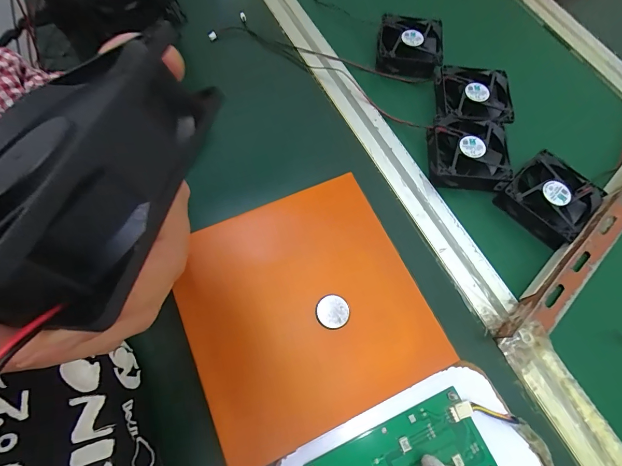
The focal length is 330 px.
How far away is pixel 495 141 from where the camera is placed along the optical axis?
0.382 m

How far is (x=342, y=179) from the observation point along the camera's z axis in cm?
33.9

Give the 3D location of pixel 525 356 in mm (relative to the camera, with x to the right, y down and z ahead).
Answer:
(193, 111, 299)

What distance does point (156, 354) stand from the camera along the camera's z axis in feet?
0.984

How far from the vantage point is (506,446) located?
0.259 m

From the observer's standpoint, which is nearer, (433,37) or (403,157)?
(403,157)

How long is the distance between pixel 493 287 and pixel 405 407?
146mm

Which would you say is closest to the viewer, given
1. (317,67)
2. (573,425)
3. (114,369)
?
(114,369)

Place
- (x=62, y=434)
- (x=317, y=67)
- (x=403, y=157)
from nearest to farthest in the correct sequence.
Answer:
(x=62, y=434), (x=403, y=157), (x=317, y=67)

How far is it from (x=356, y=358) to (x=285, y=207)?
5.97 inches

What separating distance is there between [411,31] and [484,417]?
0.433 m

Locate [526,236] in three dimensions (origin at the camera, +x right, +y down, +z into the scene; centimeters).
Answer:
(23.4, 0.4, 36.2)

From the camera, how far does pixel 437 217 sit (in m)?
0.353

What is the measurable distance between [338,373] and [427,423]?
79mm

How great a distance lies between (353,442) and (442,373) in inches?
3.62

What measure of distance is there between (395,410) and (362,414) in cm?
2.7

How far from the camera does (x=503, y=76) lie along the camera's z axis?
0.406 meters

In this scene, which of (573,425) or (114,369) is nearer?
(114,369)

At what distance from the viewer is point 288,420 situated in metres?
0.262

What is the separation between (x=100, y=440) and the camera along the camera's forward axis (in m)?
0.205

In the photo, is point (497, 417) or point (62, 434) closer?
point (62, 434)

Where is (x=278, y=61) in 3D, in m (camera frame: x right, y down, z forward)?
(-0.043, -0.226, 0.439)

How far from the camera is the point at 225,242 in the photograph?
0.310 meters
